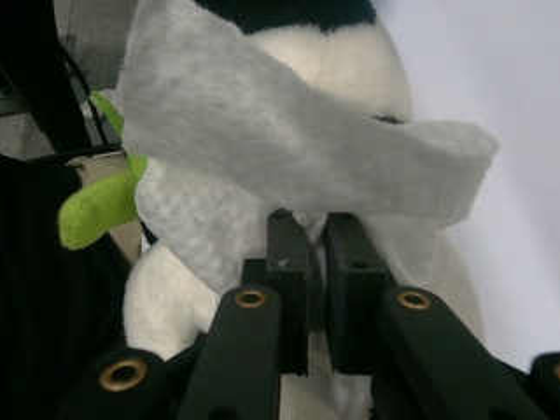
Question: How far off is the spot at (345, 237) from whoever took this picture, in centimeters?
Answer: About 9.0 cm.

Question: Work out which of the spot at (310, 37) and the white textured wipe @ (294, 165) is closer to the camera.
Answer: The white textured wipe @ (294, 165).

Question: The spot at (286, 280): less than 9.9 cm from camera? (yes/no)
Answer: Yes.

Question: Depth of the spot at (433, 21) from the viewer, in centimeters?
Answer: About 32.0 cm.

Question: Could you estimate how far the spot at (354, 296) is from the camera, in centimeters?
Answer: About 7.6 cm.

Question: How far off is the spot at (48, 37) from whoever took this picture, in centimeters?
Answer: About 42.0 cm.

